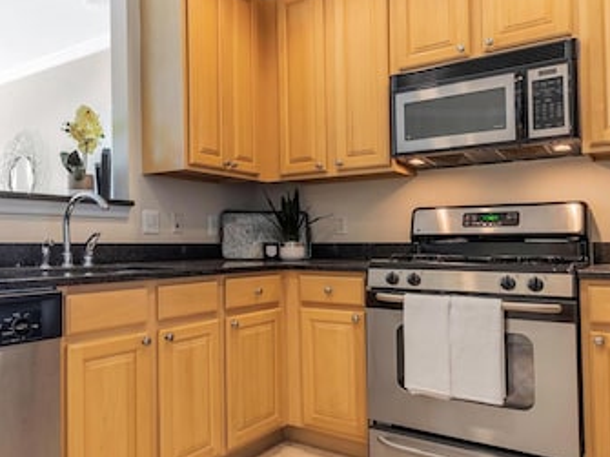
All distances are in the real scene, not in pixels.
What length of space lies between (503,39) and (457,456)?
5.95ft

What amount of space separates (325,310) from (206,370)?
0.71 m

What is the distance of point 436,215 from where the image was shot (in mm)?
2902

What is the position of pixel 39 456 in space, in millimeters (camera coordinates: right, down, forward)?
(-802, 688, 1499)

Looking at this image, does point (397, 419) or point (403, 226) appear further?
point (403, 226)

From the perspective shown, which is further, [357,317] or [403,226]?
[403,226]

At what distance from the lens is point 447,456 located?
2.27 meters

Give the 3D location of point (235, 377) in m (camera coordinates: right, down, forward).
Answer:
(-0.32, 0.68, 2.40)

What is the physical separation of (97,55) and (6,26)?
74 cm

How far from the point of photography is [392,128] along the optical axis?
9.22ft

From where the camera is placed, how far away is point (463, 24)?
2.67m

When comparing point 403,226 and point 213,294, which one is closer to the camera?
point 213,294

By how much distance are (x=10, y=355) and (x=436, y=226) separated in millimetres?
2125

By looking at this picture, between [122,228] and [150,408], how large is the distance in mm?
986

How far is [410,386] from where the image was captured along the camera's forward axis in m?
2.35

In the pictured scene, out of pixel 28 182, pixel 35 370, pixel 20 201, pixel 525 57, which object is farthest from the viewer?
pixel 28 182

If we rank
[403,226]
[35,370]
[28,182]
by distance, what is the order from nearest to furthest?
1. [35,370]
2. [403,226]
3. [28,182]

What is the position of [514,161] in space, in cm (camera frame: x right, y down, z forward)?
(99, -32, 280)

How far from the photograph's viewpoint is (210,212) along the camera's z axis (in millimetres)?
3157

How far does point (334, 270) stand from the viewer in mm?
2651

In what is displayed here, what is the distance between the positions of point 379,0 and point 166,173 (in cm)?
140

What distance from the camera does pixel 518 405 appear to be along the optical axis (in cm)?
218

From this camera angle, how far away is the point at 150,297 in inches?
77.2
